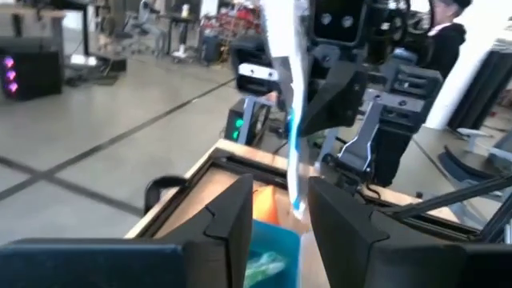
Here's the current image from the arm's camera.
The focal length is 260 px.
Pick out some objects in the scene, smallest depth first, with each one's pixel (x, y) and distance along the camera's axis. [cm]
1. green plastic package: [269, 264]; 42.2 cm
2. blue plastic bin: [266, 237]; 47.1 cm
3. orange object: [265, 208]; 51.6 cm
4. office chair: [466, 167]; 205.4 cm
5. black computer tower: [234, 122]; 223.2 cm
6. black computer tower: [26, 76]; 256.2 cm

